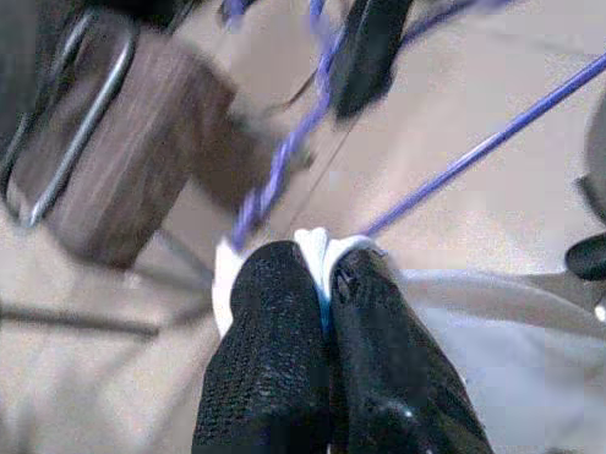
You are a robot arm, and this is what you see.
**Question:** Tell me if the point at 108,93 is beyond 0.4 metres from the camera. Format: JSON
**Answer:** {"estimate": true}

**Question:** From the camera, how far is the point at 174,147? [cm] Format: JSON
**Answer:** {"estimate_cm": 82.7}

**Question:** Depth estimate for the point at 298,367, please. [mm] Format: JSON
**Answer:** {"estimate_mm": 61}

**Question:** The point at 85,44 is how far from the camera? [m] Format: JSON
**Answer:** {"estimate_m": 0.947}

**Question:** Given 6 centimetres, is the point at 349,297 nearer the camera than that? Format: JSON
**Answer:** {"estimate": false}

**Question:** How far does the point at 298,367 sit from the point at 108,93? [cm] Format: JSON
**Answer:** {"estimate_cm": 88.3}

